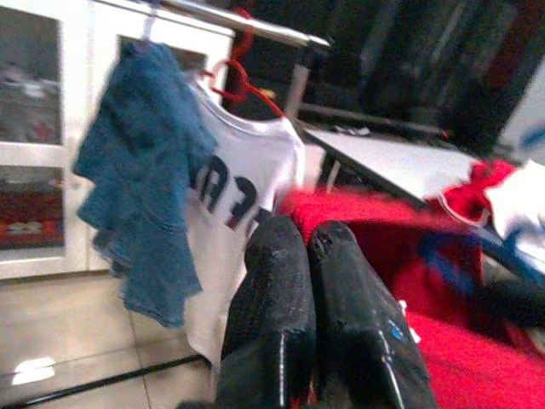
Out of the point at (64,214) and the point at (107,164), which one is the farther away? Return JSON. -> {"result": "point at (64,214)"}
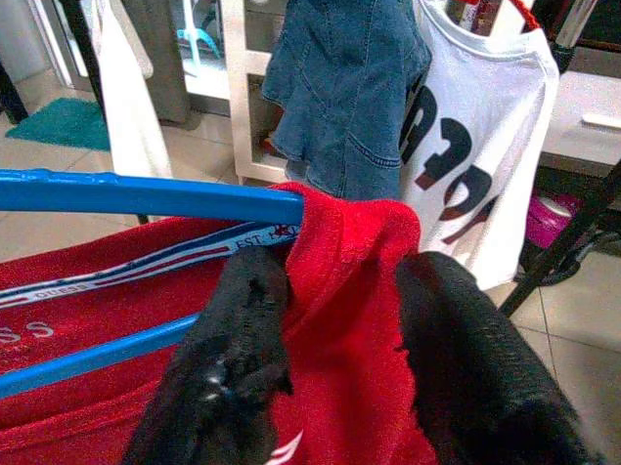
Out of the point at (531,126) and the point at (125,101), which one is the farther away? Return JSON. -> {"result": "point at (125,101)"}
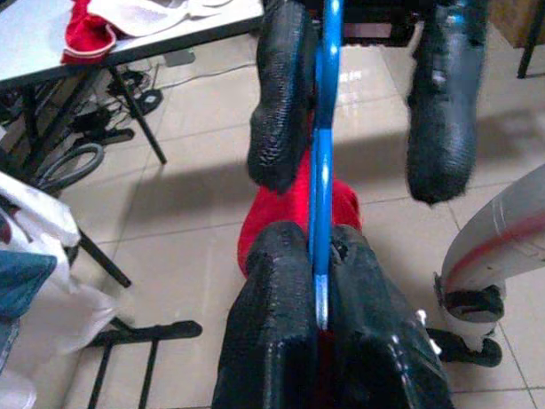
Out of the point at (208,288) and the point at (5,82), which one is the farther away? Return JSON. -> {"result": "point at (208,288)"}
